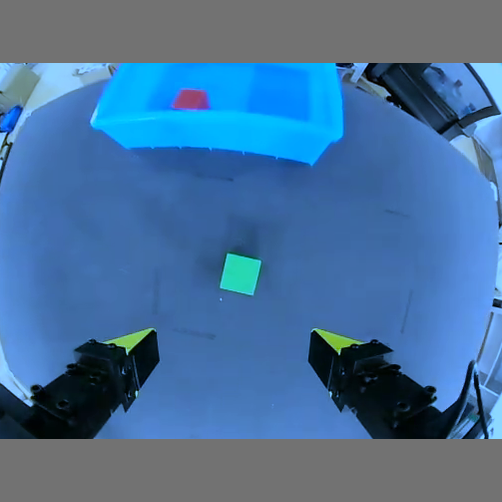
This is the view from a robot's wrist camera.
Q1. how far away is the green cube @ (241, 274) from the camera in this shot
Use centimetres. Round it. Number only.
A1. 17

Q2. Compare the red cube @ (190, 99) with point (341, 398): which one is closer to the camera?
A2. point (341, 398)

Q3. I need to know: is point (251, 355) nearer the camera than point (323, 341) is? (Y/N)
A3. N

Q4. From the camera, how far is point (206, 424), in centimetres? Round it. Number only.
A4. 20

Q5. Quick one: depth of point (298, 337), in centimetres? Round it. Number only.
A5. 20

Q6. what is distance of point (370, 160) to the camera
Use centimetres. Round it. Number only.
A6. 20

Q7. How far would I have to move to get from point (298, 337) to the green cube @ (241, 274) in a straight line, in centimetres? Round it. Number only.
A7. 9

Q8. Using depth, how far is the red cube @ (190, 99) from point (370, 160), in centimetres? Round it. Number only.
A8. 21

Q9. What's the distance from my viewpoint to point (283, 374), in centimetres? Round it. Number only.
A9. 20

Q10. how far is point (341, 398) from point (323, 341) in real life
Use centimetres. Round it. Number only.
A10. 3

